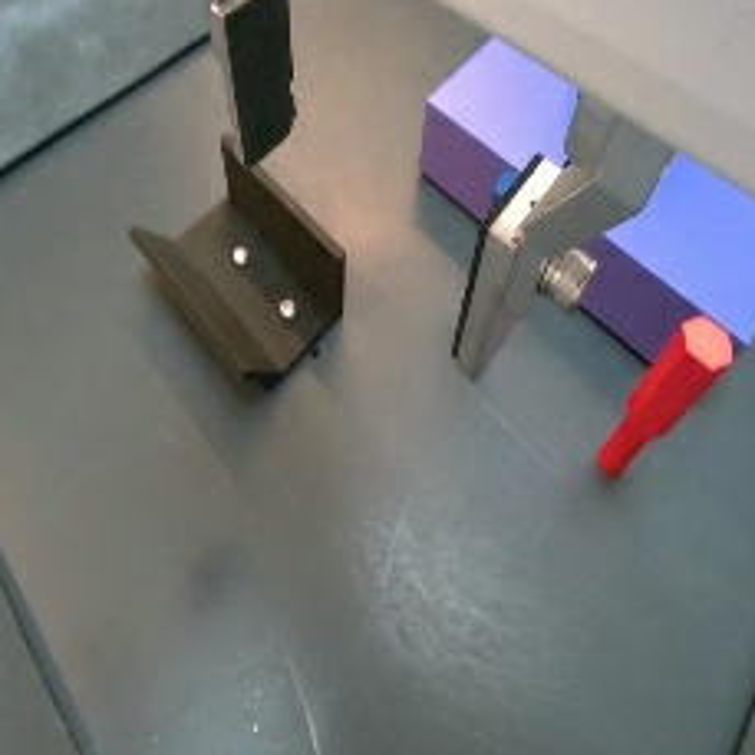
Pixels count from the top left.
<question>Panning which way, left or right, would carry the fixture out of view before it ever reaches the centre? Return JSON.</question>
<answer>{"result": "right"}</answer>
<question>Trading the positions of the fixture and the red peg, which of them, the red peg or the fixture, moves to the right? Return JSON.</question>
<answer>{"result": "the fixture"}</answer>
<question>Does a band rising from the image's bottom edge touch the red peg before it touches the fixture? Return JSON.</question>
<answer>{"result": "yes"}</answer>
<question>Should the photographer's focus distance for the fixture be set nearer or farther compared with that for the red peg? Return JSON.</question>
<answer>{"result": "farther"}</answer>
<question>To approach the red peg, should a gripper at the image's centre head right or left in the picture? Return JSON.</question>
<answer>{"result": "right"}</answer>
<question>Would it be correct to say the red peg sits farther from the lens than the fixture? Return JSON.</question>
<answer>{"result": "no"}</answer>
